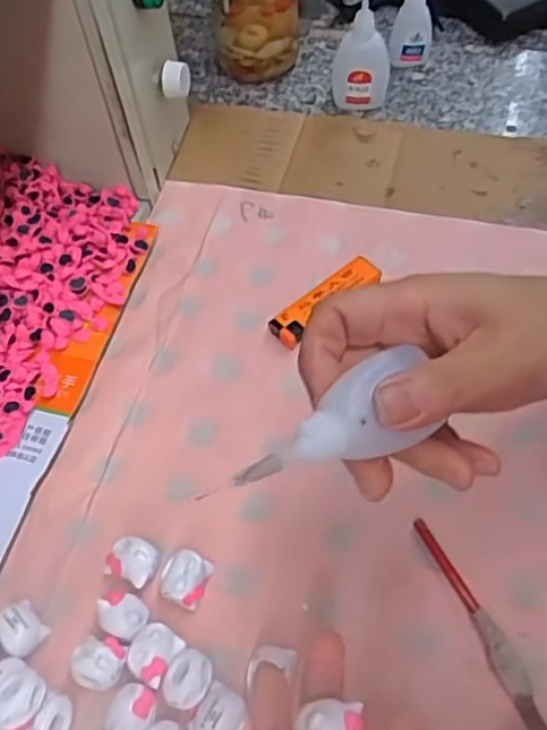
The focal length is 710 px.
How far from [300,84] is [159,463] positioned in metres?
0.374

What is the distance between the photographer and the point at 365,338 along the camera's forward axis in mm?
278

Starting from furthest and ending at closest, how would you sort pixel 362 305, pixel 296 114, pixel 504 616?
1. pixel 296 114
2. pixel 504 616
3. pixel 362 305

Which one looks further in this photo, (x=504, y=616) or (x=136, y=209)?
(x=136, y=209)

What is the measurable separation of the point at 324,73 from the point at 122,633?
0.482 metres

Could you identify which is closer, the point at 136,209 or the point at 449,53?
the point at 136,209

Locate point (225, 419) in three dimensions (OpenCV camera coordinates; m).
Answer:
(-0.029, 0.032, 0.422)

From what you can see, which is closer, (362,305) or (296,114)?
(362,305)

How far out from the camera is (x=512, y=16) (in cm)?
60.9

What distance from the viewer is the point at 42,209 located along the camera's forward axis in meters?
0.487

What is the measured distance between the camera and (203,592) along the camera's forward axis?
1.186 feet

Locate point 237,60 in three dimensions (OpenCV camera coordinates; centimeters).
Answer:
(-3.1, -26.0, 59.2)

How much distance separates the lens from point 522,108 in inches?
22.34

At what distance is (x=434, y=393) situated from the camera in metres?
0.248

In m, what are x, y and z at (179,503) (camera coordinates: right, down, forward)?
(-0.052, 0.075, 0.393)

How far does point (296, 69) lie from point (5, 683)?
0.519m

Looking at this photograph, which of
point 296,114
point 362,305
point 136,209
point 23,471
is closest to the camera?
point 362,305

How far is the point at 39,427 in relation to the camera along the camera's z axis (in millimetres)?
413

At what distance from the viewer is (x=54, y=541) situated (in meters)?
0.385

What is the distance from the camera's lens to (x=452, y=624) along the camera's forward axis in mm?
355

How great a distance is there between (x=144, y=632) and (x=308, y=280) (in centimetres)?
24.6

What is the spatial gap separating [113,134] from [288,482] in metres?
0.257

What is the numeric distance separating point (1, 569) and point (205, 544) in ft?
0.356
